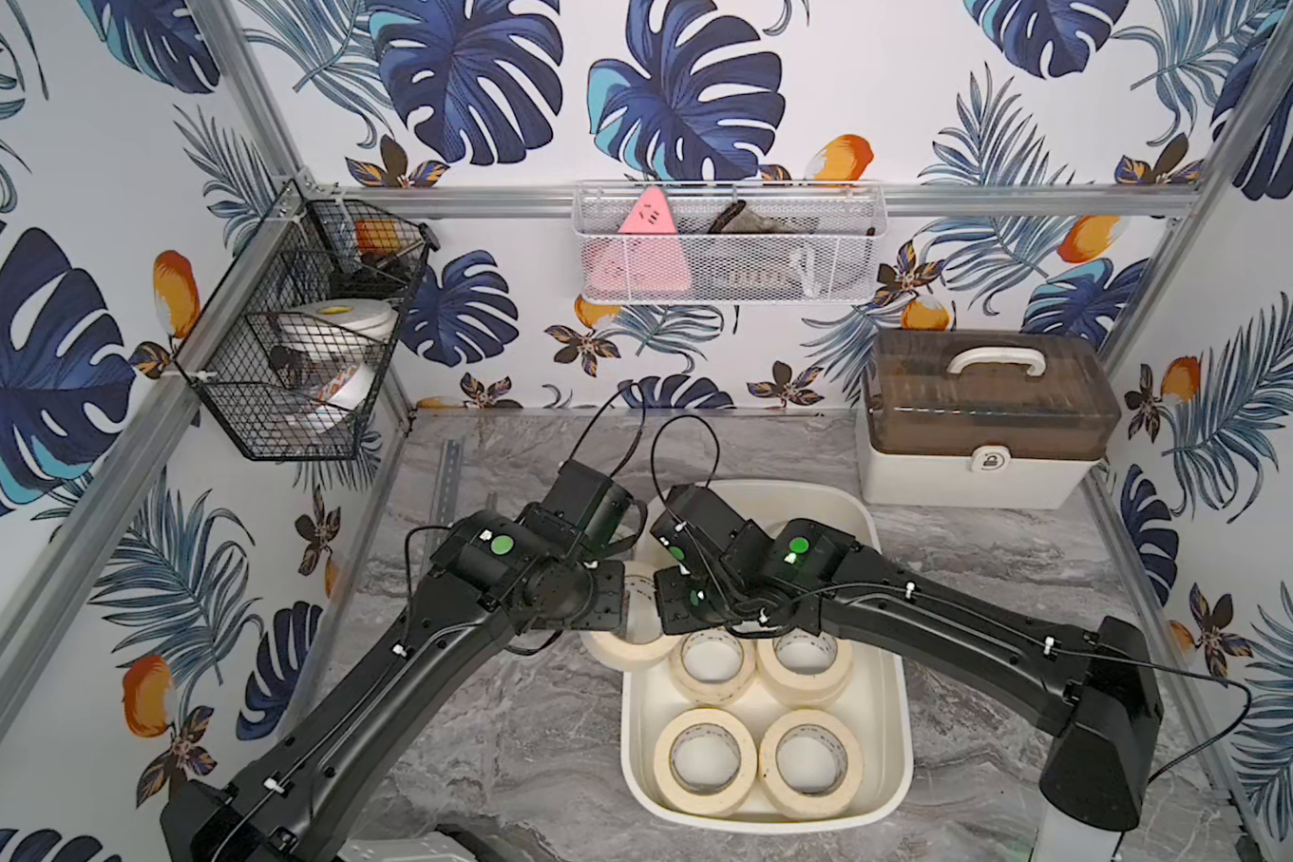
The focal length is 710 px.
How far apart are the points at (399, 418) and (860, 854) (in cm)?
99.4
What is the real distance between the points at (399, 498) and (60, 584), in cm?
57.3
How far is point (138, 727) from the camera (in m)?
0.69
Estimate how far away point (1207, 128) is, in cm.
89.5
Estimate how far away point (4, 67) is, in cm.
56.1
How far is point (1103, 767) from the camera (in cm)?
44.4
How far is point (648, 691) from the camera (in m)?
0.91
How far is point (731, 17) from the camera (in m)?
0.80
